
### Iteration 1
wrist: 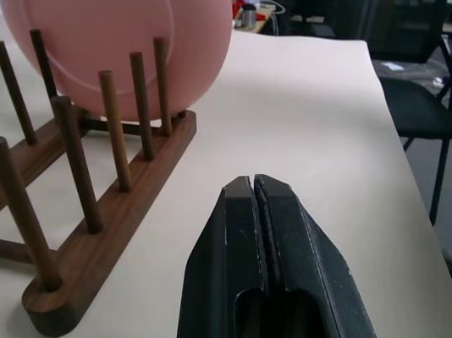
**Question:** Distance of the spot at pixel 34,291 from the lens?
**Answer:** 15.4cm.


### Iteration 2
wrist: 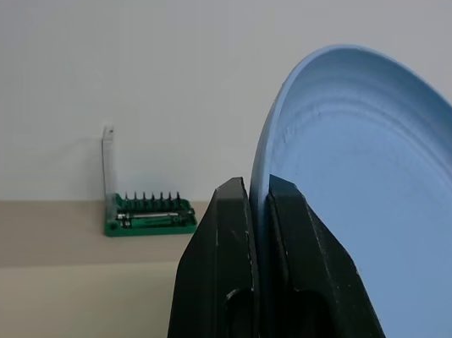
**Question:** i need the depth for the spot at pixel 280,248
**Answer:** 6.7cm.

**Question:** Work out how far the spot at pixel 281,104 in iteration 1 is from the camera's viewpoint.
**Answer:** 37.2cm.


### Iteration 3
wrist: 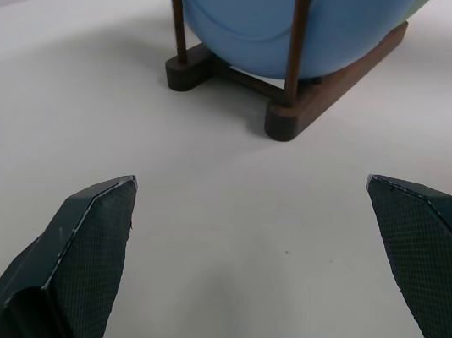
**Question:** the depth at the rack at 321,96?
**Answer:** 22.8cm.

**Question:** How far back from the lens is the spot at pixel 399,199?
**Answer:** 8.7cm.

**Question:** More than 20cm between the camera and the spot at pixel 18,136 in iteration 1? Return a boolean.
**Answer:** True

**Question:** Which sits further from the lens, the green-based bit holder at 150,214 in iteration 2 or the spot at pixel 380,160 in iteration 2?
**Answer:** The green-based bit holder at 150,214 in iteration 2.

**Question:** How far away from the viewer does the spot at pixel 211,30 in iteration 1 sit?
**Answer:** 23.5cm.

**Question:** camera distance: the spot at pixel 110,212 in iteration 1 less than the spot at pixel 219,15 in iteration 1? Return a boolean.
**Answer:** True

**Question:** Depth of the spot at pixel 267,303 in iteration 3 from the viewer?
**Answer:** 13.9cm.

